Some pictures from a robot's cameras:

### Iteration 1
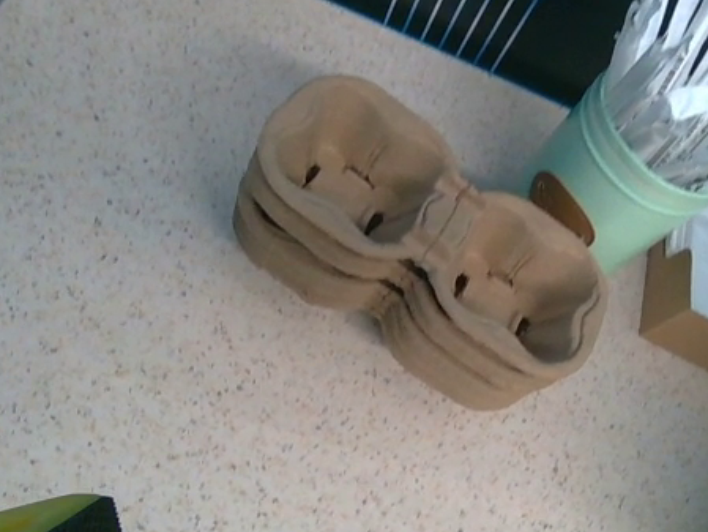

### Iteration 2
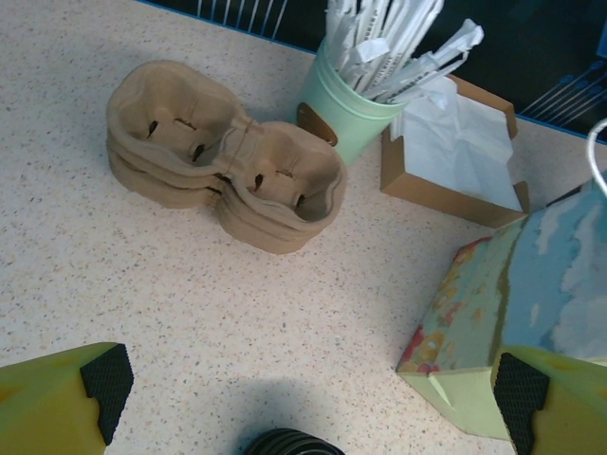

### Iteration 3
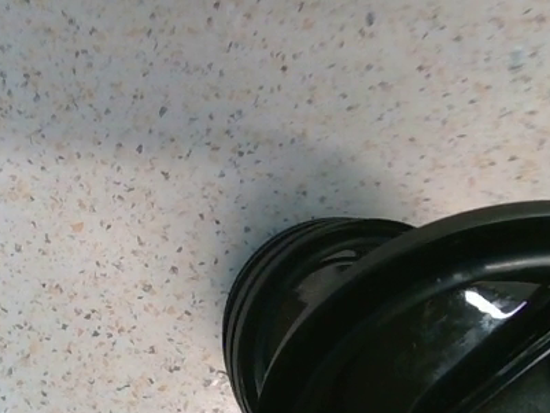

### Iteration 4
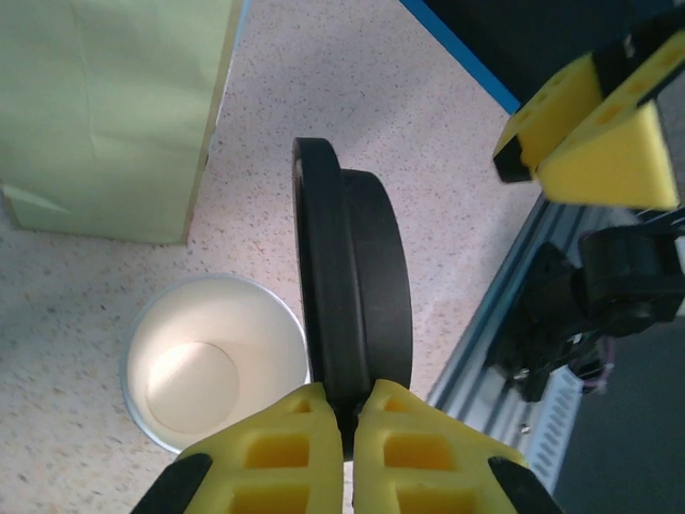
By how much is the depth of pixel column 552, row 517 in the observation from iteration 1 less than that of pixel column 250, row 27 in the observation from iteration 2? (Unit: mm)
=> 152
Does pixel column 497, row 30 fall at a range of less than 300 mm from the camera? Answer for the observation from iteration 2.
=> No.
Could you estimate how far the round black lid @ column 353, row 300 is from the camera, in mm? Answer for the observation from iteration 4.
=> 81
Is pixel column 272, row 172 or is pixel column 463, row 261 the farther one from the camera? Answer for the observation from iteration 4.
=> pixel column 463, row 261
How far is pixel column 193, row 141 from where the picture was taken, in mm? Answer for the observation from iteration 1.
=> 448
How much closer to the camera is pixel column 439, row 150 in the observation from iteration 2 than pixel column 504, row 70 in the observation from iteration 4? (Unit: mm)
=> 114
